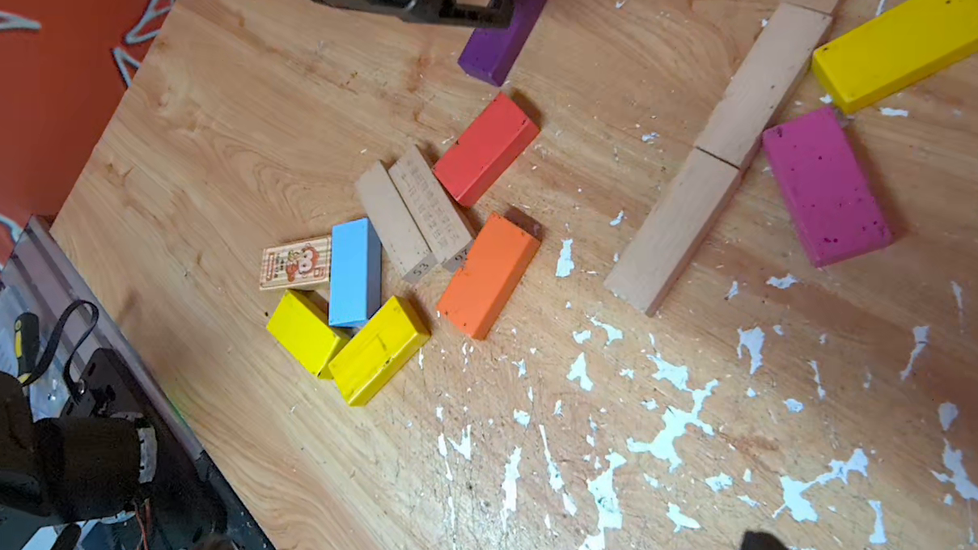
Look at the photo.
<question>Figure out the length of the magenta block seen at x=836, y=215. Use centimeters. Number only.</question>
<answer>6.2</answer>
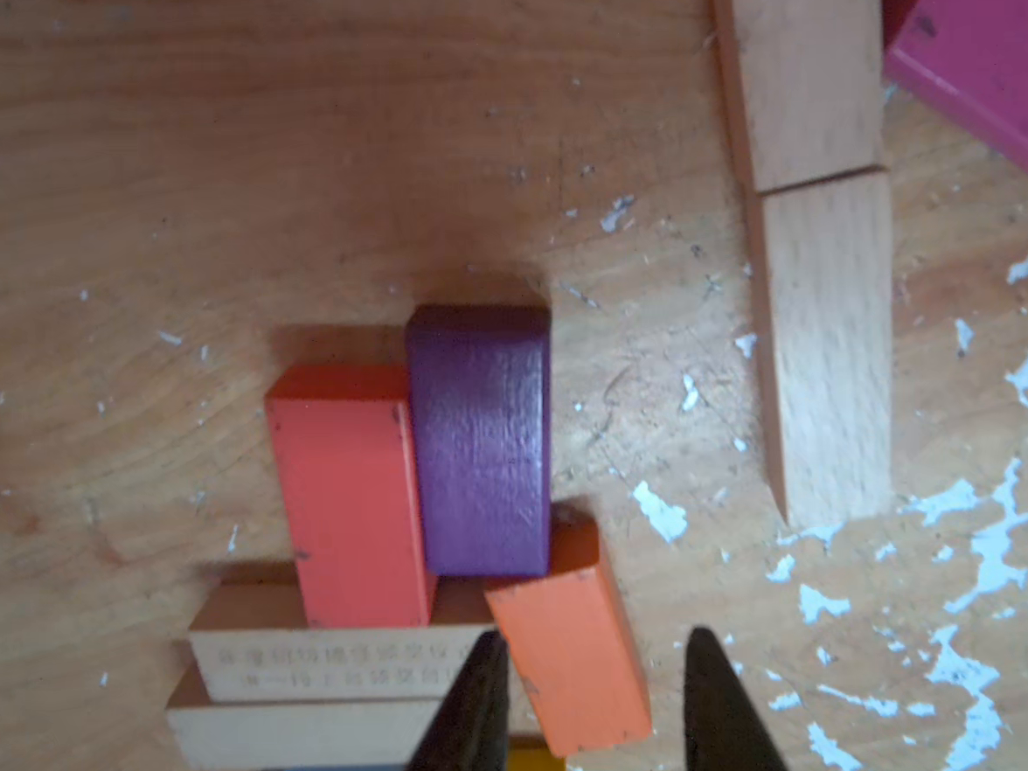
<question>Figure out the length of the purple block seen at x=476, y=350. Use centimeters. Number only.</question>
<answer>6.1</answer>
